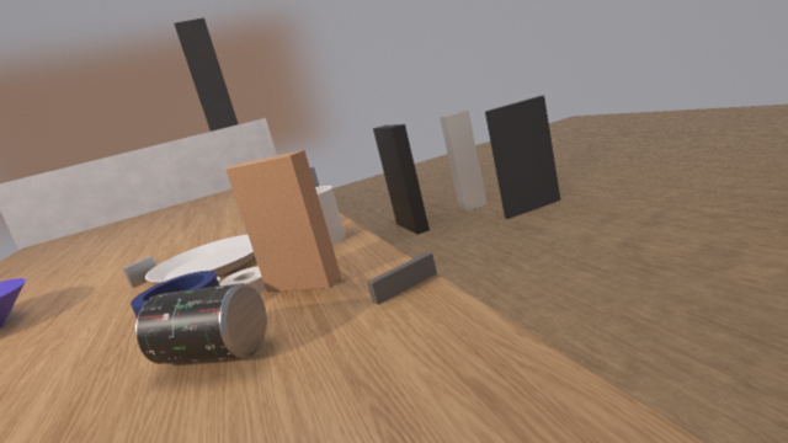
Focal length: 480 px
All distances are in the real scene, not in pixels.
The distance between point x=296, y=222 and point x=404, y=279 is 16 cm.
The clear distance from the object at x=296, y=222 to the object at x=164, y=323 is 11 cm.
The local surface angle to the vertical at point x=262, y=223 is 0°.
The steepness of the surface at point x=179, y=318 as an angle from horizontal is 51°.
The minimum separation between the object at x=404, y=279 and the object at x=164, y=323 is 11 cm.
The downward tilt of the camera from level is 15°.
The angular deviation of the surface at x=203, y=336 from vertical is 7°.
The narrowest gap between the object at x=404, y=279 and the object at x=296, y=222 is 10 cm.
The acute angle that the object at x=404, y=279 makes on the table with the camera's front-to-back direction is 58°.
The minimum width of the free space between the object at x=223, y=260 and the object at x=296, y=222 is 13 cm.
